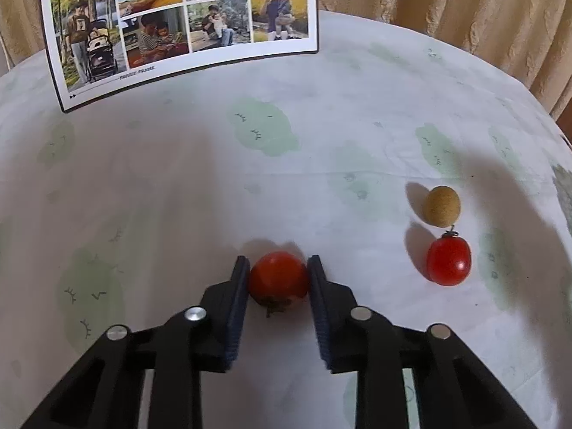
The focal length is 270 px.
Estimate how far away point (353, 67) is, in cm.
26.5
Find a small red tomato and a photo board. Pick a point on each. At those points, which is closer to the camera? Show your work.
Small red tomato: pixel (279, 278), depth: about 10.7 cm
Photo board: pixel (182, 19), depth: about 20.2 cm
Comparison: 10.7 < 20.2
Closer: small red tomato
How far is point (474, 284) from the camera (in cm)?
12.9
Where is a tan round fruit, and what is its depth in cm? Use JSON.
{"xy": [441, 205], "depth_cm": 14.0}
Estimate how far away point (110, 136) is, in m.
0.178
